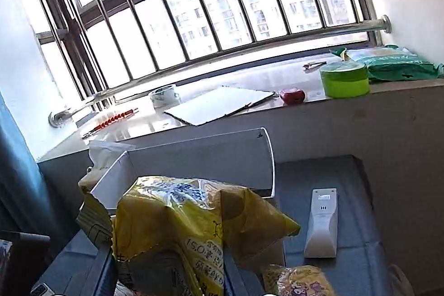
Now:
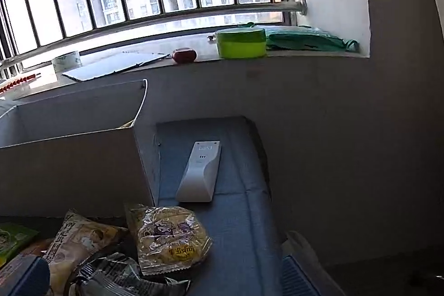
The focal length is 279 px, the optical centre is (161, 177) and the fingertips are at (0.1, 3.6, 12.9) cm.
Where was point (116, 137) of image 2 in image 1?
[260, 207]
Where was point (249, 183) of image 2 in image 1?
[367, 235]
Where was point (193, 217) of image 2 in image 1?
[322, 276]
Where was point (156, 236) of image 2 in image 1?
out of view
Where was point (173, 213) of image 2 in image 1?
[305, 273]
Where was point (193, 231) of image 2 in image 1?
[324, 291]
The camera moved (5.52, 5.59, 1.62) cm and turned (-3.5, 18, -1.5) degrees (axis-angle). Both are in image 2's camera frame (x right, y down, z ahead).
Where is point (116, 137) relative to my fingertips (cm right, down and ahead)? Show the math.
Match in image 1: (260, 207)
Lens distortion: small
With the camera's turn undone = (260, 207) rotated by (3.5, -18, 1.5) degrees = (168, 190)
Disparity in y = 190 - 137 = 53 px
Pixels from centre = 190 - 177 = 13 px
Depth = (focal length * move down - pixels from centre * move ahead) / disparity = (279 * 5.59 - 13 * 1.62) / 53 = (1559.61 - 21.06) / 53 = 1538.55 / 53 = 29.0 cm
Right of the camera = (x - centre x) * depth / focal length = (116 - 161) * 29.0 / 279 = -4.7 cm
Down from the camera = (y - centre y) * depth / focal length = (137 - 177) * 29.0 / 279 = -4.2 cm
From the fingertips = (right, down, depth) - fingertips = (-4.7, -4.2, 29.0) - (0.1, 3.6, 12.9) = (-4.8, -7.8, 16.1) cm
If I closed now, would that point be between the fingertips? no
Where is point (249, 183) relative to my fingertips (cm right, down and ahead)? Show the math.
Match in image 1: (367, 235)
Lens distortion: too large to triangulate
Depth by eye: about 35.8 cm
Right of the camera: about 11.7 cm
Down from the camera: about 0.8 cm
From the fingertips = (right, down, depth) - fingertips = (11.7, 0.8, 35.8) - (0.1, 3.6, 12.9) = (11.6, -2.8, 22.9) cm
If I closed now, would that point be between the fingertips? no
